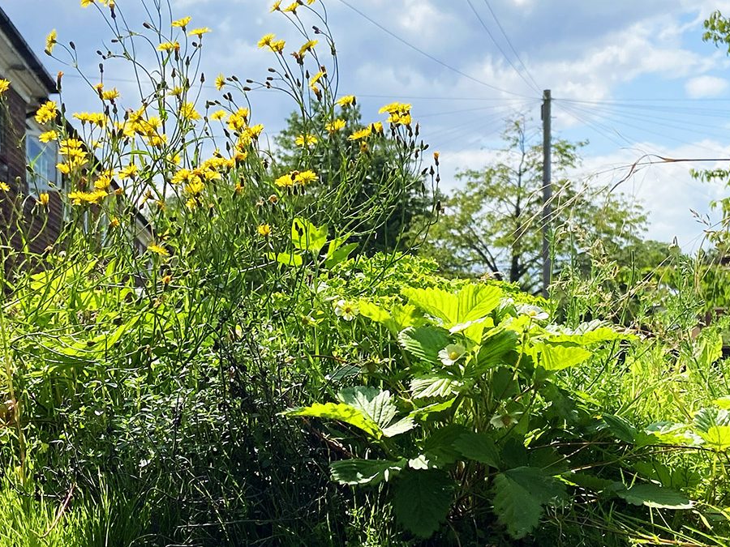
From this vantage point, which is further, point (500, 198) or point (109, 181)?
point (500, 198)

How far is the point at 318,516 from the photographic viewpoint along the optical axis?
2.34m

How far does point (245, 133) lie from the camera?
275 cm

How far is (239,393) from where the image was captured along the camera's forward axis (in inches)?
96.6

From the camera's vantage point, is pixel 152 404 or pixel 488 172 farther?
pixel 488 172

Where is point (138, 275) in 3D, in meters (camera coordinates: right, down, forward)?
(-0.77, 0.01, 2.72)

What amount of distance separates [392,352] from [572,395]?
2.01ft

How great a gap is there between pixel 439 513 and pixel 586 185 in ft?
4.01

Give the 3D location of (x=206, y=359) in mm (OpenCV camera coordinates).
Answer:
(-528, 286, 2663)

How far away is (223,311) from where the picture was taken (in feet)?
8.33

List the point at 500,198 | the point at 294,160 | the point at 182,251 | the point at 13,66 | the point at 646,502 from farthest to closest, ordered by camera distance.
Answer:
the point at 500,198 → the point at 13,66 → the point at 294,160 → the point at 182,251 → the point at 646,502

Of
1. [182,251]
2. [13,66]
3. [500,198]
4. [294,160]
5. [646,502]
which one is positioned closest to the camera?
[646,502]

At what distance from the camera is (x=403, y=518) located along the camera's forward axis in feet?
7.09

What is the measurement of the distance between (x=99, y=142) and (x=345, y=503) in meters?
1.51

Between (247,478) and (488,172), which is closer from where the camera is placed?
(247,478)

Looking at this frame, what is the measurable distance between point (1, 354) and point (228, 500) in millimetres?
1177

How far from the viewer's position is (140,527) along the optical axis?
233 centimetres

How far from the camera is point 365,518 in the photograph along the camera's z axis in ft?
7.49

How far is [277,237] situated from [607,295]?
1.50 metres

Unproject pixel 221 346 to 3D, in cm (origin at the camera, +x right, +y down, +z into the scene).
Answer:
(-44, 22, 245)

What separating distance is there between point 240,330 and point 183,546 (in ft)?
2.38

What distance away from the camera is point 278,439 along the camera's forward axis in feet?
7.91

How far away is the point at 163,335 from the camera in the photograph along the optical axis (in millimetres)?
2591
